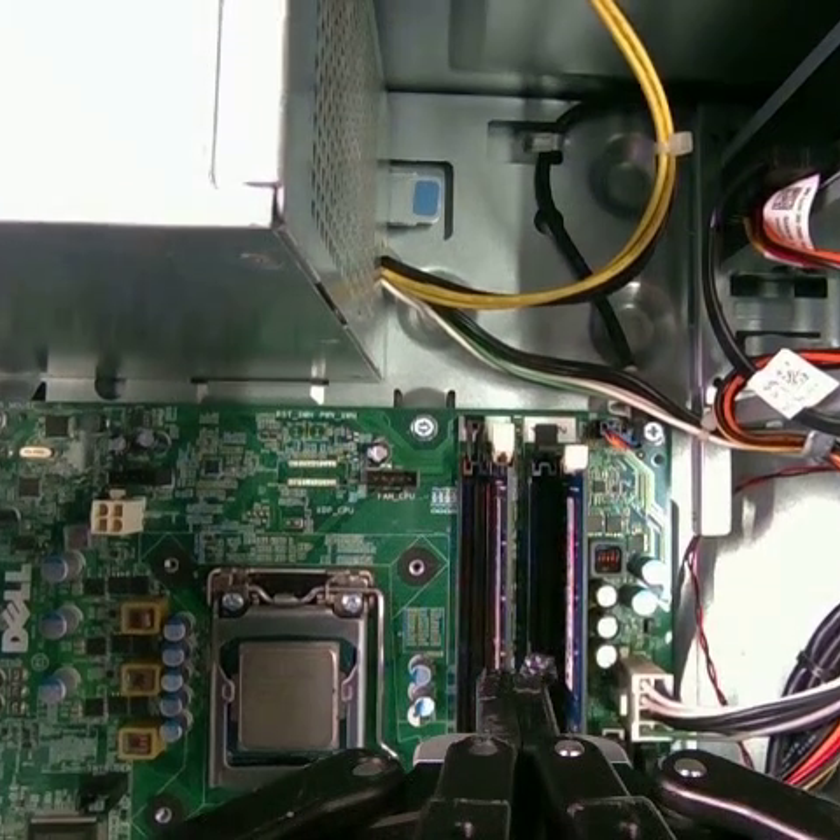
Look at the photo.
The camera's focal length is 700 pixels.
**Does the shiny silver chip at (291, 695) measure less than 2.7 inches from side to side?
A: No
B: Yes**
B

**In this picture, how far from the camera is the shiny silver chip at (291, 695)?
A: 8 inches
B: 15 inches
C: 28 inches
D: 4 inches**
A

